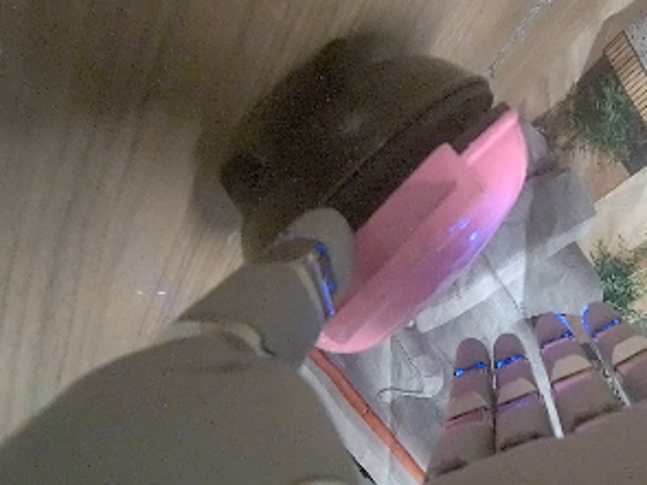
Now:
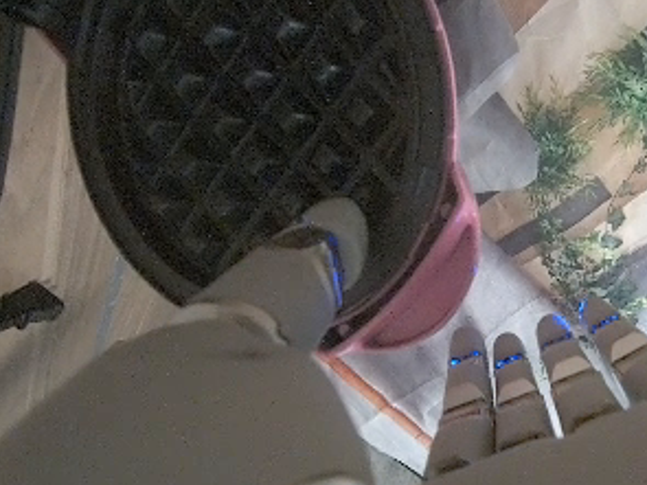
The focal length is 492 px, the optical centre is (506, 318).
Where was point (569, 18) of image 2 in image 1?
[637, 196]
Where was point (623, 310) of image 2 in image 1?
out of view
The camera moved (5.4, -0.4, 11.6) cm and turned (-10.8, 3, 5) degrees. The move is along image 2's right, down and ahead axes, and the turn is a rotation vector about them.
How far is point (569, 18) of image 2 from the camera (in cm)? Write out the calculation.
Same point in image 1: (637, 196)
Lens distortion: small, but non-square pixels can throw off triangulation
Depth ≈ 46.1 cm
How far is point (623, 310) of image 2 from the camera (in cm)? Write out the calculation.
Same point in image 1: out of view, so can't triangulate
Depth ≈ 65.3 cm
